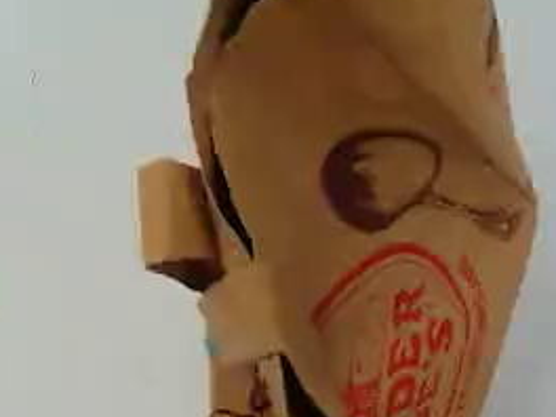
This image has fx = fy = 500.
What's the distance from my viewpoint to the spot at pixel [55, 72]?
Approximately 48.2 centimeters.
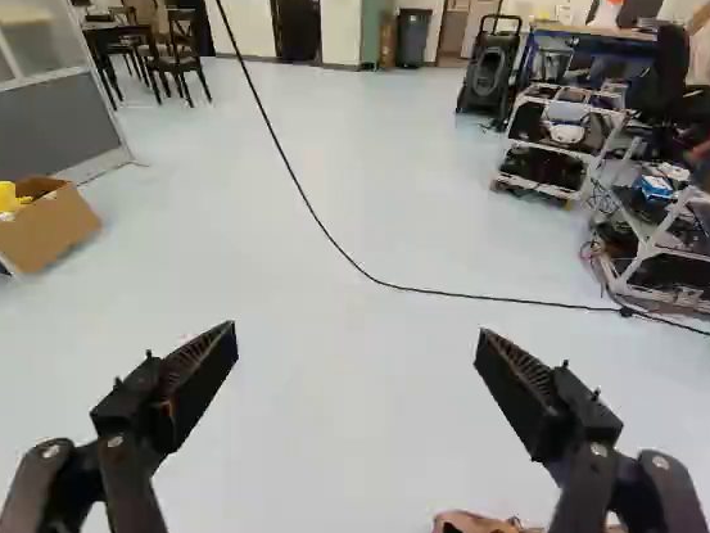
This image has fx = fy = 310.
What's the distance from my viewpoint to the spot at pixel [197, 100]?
Approximately 390.7 centimeters.
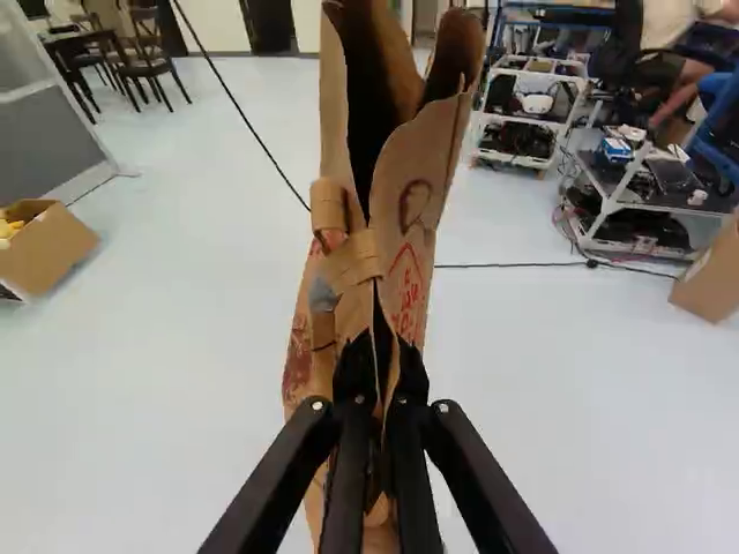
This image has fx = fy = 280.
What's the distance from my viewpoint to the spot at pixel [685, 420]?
Approximately 89.0 centimeters.
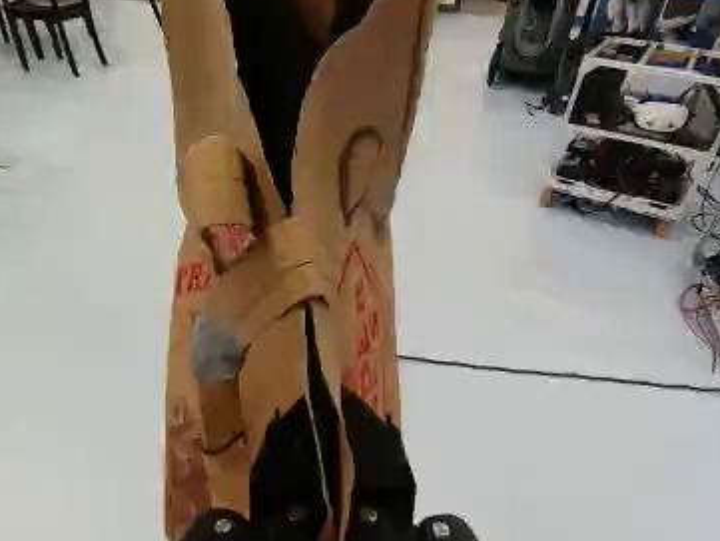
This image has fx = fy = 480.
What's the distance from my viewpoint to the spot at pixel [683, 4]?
Approximately 378.3 centimeters.
